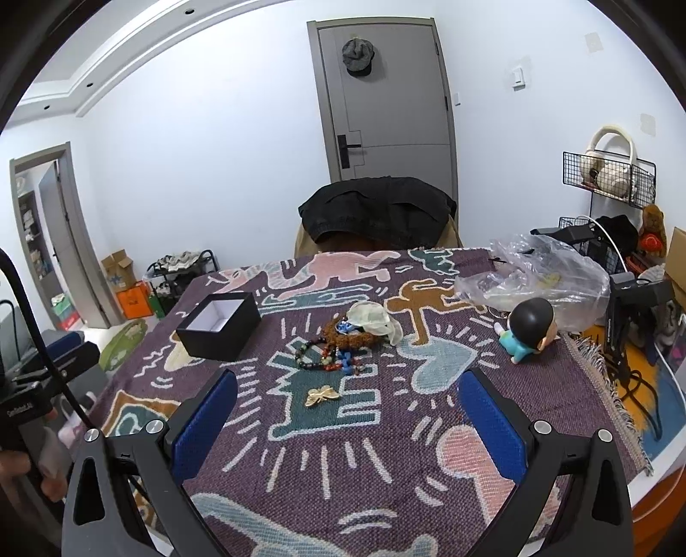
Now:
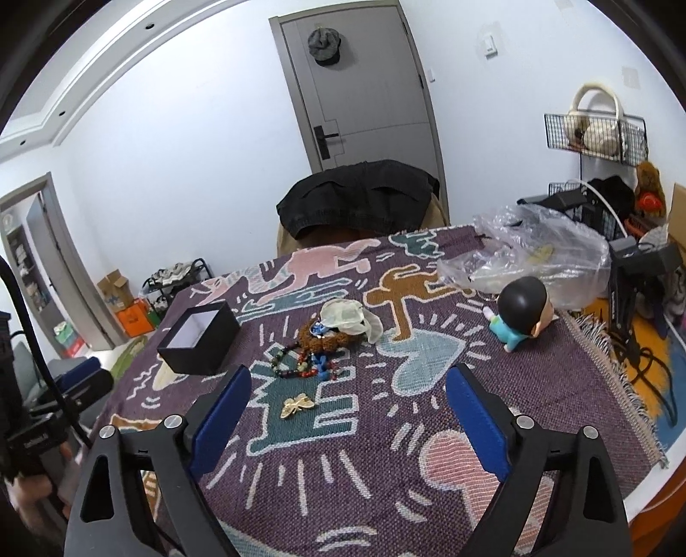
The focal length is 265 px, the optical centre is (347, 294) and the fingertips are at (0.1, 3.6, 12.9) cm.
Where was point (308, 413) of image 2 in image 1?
[333, 403]
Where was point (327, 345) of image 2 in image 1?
[354, 342]
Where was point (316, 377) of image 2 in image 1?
[339, 371]
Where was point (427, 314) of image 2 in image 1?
[443, 324]
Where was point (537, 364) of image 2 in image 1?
[540, 376]
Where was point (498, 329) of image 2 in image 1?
[507, 342]
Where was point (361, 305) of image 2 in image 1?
[385, 310]
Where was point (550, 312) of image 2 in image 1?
[554, 331]
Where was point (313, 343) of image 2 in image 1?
[339, 339]
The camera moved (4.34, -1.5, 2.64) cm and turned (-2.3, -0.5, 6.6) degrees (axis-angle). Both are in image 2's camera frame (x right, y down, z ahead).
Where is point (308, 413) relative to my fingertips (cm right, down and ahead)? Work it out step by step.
Match in image 1: (333, 403)
Lens distortion: too large to triangulate
Depth ≈ 27.7 cm
Right of the camera ≈ -4.3 cm
Down from the camera ≈ 13.4 cm
Offset = (right, down, depth) − fingertips = (-4.3, 13.4, 27.7) − (0.1, 3.6, 12.9) = (-4.4, 9.8, 14.8) cm
Between the fingers? no
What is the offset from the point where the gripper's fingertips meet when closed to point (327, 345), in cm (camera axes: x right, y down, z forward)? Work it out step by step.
Match in image 1: (354, 342)
Lens distortion: small
Without the rotation = (354, 342) rotated by (2.3, 0.5, -6.6) degrees = (361, 330)
Shift in x = 361 − 327 = 34 px
Pixels from centre = 361 − 347 = 14 px
Depth = (focal length × move right − pixels from centre × move ahead) ÷ shift = (265 × 4.34 − 14 × 2.64) ÷ 34 = (1150.1 − 36.96) ÷ 34 = 1113.14 ÷ 34 = 32.7 cm
Right of the camera = (x − centre x) × depth ÷ focal length = (327 − 347) × 32.7 ÷ 265 = -2.5 cm
Down from the camera = (y − centre y) × depth ÷ focal length = (345 − 294) × 32.7 ÷ 265 = 6.3 cm
Offset = (right, down, depth) − fingertips = (-2.5, 6.3, 32.7) − (0.1, 3.6, 12.9) = (-2.6, 2.7, 19.8) cm
Between the fingers? no
